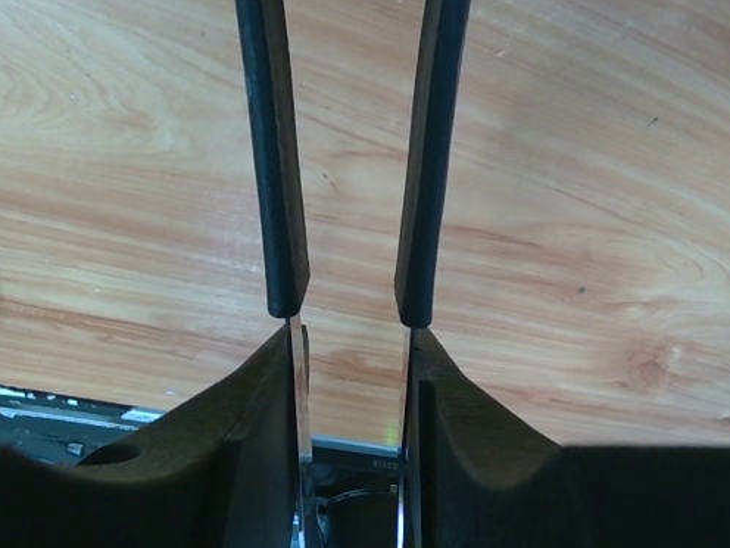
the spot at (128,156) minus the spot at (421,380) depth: 93 millimeters
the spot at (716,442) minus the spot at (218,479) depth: 299 millimeters
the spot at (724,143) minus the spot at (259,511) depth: 112 millimeters
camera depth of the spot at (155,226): 220 millimeters
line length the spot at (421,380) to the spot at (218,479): 46 millimeters
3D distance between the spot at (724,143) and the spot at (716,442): 234 millimeters
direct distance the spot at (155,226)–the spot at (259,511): 154 millimeters
